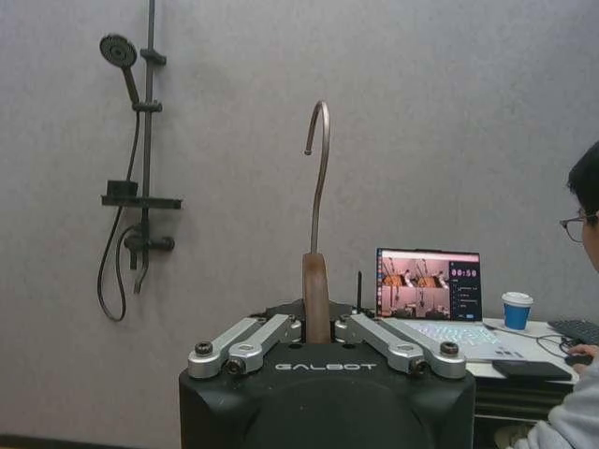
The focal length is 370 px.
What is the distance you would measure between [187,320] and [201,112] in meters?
0.817

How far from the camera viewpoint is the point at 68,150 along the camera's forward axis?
145.8 cm

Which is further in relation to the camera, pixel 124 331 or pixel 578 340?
pixel 124 331

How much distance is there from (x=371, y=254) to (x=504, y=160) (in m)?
0.587

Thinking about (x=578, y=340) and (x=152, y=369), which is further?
(x=152, y=369)

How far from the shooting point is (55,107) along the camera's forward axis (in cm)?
145.2

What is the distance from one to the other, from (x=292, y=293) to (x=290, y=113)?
0.682 meters

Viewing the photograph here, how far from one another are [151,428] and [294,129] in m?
1.347

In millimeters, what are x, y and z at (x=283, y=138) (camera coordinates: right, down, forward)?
(-47, -331, 1381)

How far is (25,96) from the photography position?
1.461 m

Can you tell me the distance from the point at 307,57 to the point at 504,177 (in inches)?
33.26

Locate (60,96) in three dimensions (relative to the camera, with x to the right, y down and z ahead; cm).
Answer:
(-93.7, -51.8, 144.8)

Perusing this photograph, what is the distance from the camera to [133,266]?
133.5 centimetres

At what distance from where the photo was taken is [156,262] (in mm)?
1455

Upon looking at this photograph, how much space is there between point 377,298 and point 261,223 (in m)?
0.521

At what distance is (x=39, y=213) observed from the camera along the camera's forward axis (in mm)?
1485

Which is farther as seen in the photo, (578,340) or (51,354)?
(51,354)

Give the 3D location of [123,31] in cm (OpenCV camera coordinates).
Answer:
(-66.5, -75.4, 140.2)

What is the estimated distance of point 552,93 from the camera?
128.9cm

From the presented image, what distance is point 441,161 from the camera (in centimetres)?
133.7

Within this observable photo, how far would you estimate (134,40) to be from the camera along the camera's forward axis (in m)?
1.402
